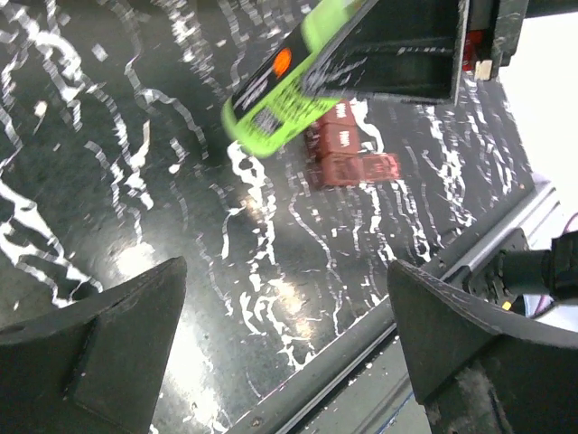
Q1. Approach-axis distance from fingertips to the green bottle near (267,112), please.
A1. 107 mm

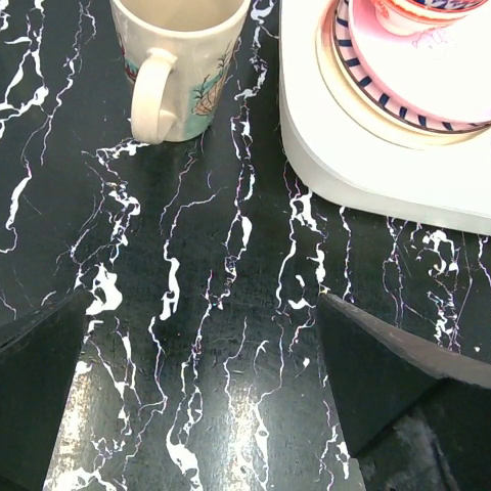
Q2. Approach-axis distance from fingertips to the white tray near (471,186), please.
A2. 208 mm

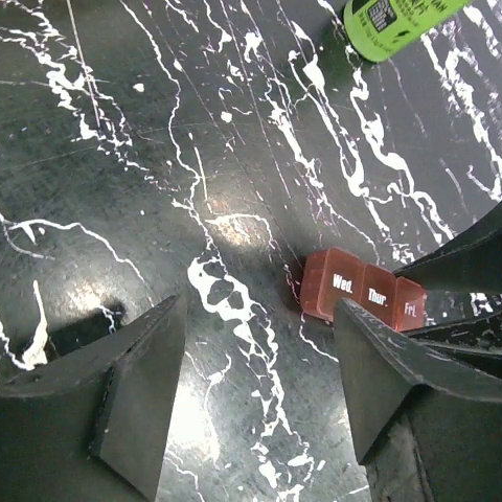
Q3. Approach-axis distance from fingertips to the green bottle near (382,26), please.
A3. 209 mm

